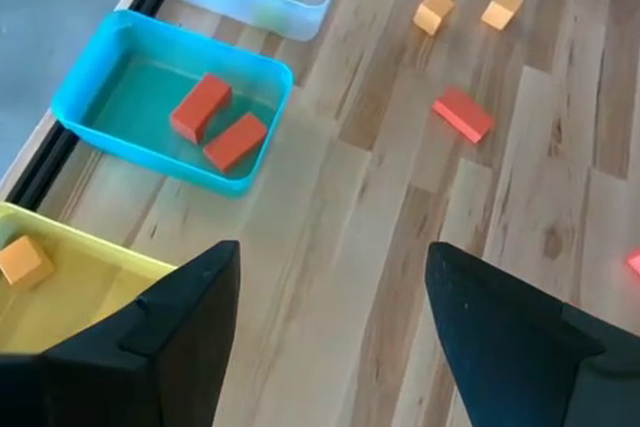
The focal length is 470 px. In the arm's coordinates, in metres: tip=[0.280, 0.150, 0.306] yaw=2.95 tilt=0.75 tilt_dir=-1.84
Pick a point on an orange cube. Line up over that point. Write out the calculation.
Orange cube: pixel (20, 262)
Where the gripper would land: (288, 351)
Gap right in the image ~ -0.220 m
Gap up in the image ~ 0.065 m
Image right, in the arm's axes = (cos(yaw), sin(yaw)) = (cos(2.95), sin(2.95)) = (-0.982, 0.190)
Image up, in the arm's axes = (-sin(yaw), cos(yaw)) = (-0.190, -0.982)
Move = gap right * image right + gap up * image up = -0.220 * (-0.982, 0.190) + 0.065 * (-0.190, -0.982) = (0.204, -0.106) m
New position = tip + move = (0.280, 0.150) + (0.204, -0.106) = (0.484, 0.044) m
Distance to move = sqrt(0.204**2 + (-0.106)**2) = 0.230 m
Lined up already (within 0.02 m)? 0.230 >= 0.02, so no
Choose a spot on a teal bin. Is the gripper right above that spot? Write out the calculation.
Teal bin: pixel (107, 78)
Where the gripper would land: (288, 351)
Gap right in the image ~ -0.182 m
Gap up in the image ~ 0.255 m
Image right, in the arm's axes = (cos(yaw), sin(yaw)) = (cos(2.95), sin(2.95)) = (-0.982, 0.190)
Image up, in the arm's axes = (-sin(yaw), cos(yaw)) = (-0.190, -0.982)
Move = gap right * image right + gap up * image up = -0.182 * (-0.982, 0.190) + 0.255 * (-0.190, -0.982) = (0.130, -0.285) m
New position = tip + move = (0.280, 0.150) + (0.130, -0.285) = (0.410, -0.135) m
Distance to move = sqrt(0.130**2 + (-0.285)**2) = 0.313 m
Lined up (within 0.02 m)? 0.313 >= 0.02, so no
